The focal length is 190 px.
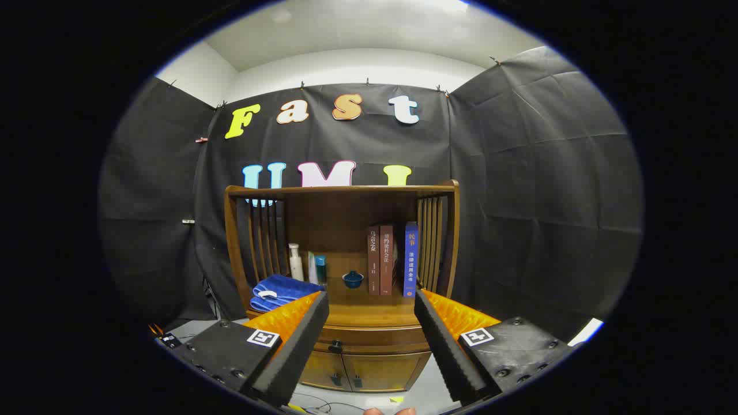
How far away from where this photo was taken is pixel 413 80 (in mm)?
1115

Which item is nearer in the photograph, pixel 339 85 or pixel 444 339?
pixel 444 339

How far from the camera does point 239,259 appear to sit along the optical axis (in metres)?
0.40

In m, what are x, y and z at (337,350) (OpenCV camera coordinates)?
(-0.097, 0.416, 0.372)

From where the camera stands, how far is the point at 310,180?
3.501ft

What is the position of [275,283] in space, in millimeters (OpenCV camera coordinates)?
(-296, 237, 483)

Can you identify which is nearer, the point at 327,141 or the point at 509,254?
the point at 509,254

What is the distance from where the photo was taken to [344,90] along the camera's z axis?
107.3cm

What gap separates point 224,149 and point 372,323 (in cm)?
151.9

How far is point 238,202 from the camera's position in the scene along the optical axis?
0.99m

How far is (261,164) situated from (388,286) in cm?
110.9

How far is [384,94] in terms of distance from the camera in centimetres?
109.6

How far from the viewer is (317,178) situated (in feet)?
3.52

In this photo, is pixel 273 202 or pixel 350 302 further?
pixel 273 202

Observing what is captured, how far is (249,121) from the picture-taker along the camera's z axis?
100.2 cm

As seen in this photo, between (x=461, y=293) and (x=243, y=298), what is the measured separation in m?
1.13

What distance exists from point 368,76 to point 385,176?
0.98 m
